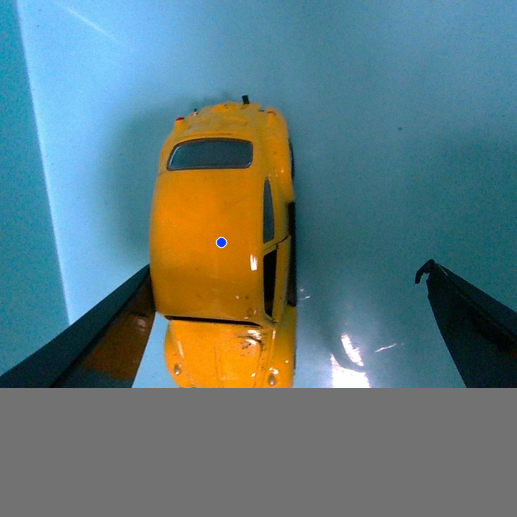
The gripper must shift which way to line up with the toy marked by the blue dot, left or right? That's left.
